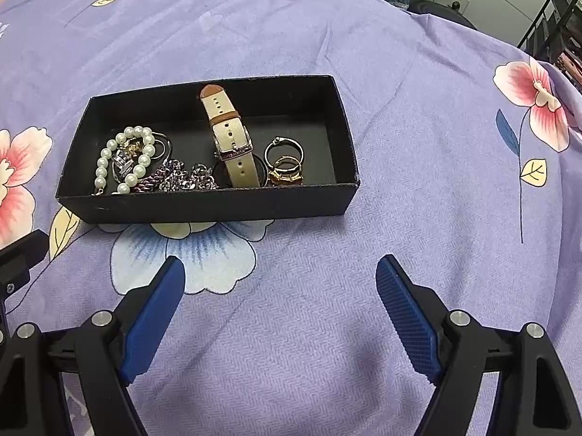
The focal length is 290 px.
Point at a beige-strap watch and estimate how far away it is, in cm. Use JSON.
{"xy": [230, 134], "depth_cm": 15.9}
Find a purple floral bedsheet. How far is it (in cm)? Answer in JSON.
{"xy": [500, 192], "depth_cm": 19.4}
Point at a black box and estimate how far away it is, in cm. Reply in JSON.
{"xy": [302, 108], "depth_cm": 23.1}
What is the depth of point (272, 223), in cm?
19.2
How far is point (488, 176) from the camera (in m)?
0.203
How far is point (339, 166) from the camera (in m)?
0.200
